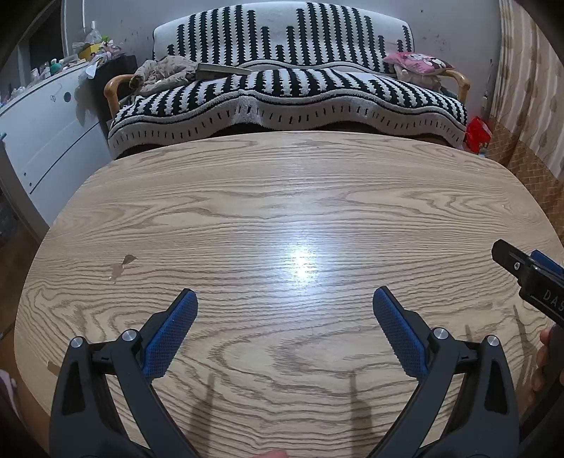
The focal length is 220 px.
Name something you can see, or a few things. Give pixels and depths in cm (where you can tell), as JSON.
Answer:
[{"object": "wooden table", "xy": [282, 197], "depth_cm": 26.5}, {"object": "white cabinet", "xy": [45, 130]}, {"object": "black-and-white striped cover", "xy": [282, 94], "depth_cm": 63.7}, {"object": "pink cushion", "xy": [420, 63]}]

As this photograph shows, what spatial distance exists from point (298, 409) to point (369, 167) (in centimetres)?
32.0

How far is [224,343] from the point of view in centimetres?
15.4

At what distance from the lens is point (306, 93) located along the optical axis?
0.638 meters

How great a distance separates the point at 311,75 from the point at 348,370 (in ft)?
2.910

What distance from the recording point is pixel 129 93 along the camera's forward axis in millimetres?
678

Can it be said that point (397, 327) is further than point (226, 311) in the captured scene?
No

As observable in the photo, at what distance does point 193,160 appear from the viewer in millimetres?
340

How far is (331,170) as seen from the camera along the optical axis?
302 mm

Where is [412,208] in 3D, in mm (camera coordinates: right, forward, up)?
(169, 248, 26)

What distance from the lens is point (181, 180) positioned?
301 millimetres

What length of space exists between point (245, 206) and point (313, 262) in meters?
0.108

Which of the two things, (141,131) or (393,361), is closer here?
(393,361)

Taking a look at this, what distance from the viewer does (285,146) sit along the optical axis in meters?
0.352

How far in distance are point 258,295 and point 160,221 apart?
164 mm

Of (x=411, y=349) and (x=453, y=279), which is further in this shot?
(x=453, y=279)

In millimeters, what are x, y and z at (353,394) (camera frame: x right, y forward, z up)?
(54, 122, -125)

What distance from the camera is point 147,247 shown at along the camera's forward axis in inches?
8.64
